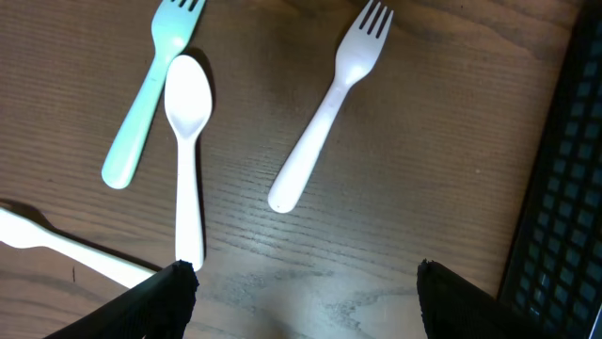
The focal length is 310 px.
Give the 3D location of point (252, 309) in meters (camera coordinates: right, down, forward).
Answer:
(-0.042, 0.115, 0.252)

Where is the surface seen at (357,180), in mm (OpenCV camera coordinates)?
(40, 8, 227)

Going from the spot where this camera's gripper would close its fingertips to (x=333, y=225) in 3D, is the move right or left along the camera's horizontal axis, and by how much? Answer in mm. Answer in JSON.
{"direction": "right", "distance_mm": 24}

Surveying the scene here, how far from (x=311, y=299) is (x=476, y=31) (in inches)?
9.11

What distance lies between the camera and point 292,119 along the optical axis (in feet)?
0.71

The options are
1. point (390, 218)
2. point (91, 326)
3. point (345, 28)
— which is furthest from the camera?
point (390, 218)

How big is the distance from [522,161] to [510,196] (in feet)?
0.09

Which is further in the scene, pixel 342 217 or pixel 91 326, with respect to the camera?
pixel 342 217

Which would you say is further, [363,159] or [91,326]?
[363,159]

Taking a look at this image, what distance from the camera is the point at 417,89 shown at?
212 mm

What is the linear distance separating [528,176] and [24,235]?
0.38 meters

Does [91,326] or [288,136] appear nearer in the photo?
[91,326]

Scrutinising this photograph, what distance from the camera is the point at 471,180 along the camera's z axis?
225mm

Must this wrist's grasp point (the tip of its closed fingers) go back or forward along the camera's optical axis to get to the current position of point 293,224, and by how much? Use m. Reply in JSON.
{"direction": "forward", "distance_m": 0.140}

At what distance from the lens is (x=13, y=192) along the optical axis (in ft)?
0.77

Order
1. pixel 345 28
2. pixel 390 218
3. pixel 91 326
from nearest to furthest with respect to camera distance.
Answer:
pixel 91 326 < pixel 345 28 < pixel 390 218

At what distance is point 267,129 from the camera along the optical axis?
220 millimetres

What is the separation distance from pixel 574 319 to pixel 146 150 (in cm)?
29.7

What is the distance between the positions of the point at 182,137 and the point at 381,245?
168mm

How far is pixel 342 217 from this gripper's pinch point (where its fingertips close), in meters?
0.14

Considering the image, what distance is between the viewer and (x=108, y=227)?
23.9cm

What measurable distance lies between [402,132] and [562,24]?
12.5 centimetres

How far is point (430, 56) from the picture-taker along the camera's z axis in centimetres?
20.7

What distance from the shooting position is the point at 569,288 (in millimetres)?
183

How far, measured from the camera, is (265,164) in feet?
0.74

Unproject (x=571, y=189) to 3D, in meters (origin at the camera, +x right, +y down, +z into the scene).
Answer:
(0.169, 0.012, 0.190)

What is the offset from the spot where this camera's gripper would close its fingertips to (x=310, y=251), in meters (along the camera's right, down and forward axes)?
(0.007, 0.030, 0.145)
